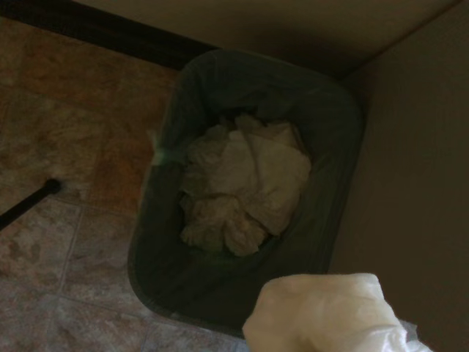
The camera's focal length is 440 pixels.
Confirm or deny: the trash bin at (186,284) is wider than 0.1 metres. yes
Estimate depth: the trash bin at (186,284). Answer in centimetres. 66.8 centimetres
